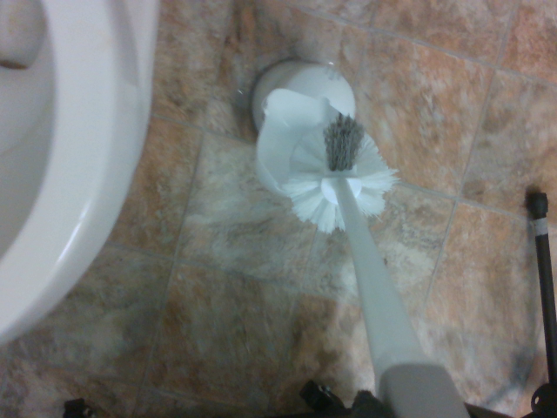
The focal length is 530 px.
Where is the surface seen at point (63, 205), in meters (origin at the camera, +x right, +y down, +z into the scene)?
(-0.163, 0.002, 0.400)

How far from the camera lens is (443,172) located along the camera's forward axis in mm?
804

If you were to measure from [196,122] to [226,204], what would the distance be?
0.13 meters

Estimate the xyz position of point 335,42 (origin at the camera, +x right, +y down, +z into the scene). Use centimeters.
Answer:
(8.0, -23.1, 76.3)

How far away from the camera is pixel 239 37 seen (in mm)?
749

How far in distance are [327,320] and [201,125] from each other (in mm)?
353

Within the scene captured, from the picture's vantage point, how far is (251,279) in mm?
799

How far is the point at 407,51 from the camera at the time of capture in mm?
775

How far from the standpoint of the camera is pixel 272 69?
73.5 cm

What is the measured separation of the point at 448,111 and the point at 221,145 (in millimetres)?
342

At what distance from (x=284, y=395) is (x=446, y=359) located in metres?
0.26

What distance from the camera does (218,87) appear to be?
0.76m

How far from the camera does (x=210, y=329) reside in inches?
31.50

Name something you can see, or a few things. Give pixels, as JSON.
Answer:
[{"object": "holder", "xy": [296, 96]}]

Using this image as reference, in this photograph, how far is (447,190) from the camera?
80.8 centimetres
